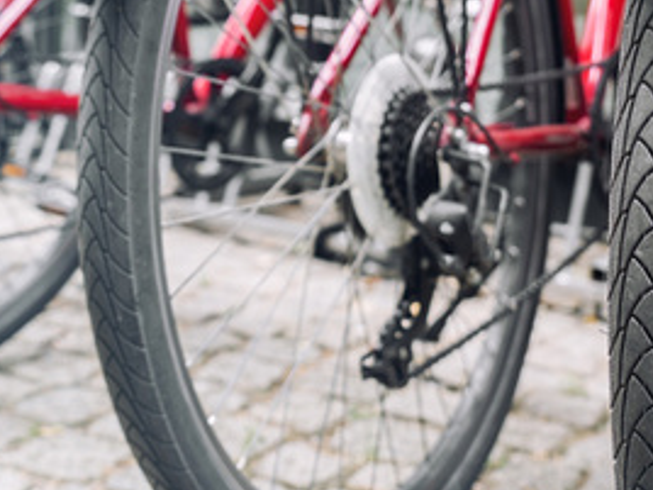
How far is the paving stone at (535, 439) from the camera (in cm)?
273.2
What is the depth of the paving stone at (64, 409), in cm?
284.4
